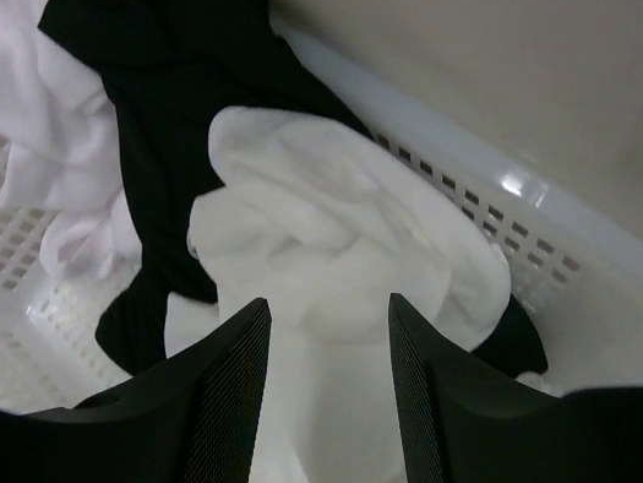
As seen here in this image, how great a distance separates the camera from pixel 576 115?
4.56 inches

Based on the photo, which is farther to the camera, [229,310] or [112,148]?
[112,148]

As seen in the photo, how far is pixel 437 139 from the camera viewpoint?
17.0cm

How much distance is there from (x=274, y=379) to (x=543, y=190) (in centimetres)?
12.3

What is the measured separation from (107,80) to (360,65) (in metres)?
0.116

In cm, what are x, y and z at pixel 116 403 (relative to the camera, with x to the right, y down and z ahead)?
(-3.1, 2.5, 7.4)

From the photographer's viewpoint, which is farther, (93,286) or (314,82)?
(93,286)

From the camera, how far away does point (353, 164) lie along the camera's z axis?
176mm

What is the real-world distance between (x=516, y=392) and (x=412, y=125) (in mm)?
120

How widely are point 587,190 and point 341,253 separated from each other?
0.278 ft

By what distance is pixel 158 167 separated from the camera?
0.230 metres

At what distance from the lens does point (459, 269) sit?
0.185 m

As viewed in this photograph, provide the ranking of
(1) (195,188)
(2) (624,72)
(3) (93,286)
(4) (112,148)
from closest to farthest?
(2) (624,72), (1) (195,188), (4) (112,148), (3) (93,286)

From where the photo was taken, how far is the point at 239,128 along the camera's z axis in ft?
0.601

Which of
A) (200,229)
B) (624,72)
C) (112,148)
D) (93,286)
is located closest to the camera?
(624,72)

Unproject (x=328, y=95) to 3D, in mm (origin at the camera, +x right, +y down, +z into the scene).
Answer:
(3, -54, 177)

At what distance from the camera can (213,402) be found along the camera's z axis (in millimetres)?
93

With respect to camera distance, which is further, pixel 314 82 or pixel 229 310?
pixel 229 310

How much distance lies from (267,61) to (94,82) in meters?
0.103

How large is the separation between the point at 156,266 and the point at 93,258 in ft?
0.266

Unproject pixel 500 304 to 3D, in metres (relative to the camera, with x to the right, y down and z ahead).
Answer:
(0.075, 0.027, 0.199)

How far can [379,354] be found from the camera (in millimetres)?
187

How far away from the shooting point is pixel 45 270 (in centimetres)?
29.5
